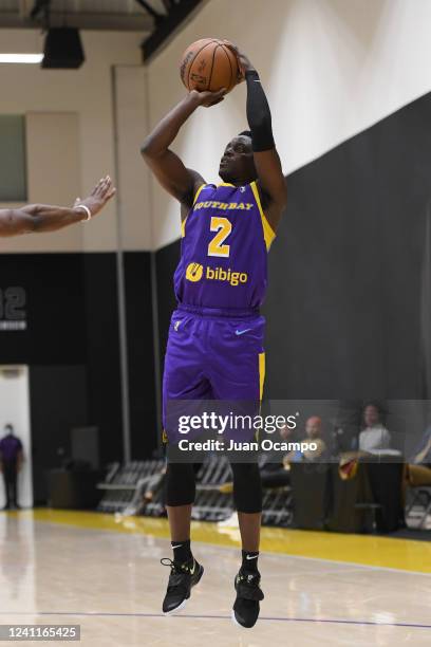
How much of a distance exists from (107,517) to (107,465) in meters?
6.55

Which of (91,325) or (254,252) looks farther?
(91,325)

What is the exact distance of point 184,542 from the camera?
34.1ft

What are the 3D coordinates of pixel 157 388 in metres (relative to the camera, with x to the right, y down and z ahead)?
(-1.11, 1.26, 41.16)

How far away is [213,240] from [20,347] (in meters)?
32.2

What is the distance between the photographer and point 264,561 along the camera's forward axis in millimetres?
19297

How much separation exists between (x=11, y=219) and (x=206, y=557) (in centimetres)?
1045

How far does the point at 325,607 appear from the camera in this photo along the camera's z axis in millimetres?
13727

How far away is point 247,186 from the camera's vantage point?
1044 cm

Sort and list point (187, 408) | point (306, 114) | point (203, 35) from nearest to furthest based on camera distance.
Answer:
point (187, 408)
point (306, 114)
point (203, 35)

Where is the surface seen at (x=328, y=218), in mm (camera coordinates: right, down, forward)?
(1449, -1354, 27406)

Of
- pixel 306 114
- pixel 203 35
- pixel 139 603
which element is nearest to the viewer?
pixel 139 603

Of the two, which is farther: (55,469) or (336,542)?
(55,469)

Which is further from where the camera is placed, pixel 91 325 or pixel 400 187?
pixel 91 325

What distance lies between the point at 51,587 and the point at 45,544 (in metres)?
8.14

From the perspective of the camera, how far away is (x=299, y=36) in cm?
2859

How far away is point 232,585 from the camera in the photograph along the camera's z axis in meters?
16.2

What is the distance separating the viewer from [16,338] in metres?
42.2

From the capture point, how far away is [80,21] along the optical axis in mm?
42031

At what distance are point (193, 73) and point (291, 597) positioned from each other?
5.40 m

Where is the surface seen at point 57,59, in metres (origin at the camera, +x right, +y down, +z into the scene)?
(-2.90, -4.85, 39.12)

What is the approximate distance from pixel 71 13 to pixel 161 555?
22355 mm

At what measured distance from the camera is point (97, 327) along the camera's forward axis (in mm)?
41812
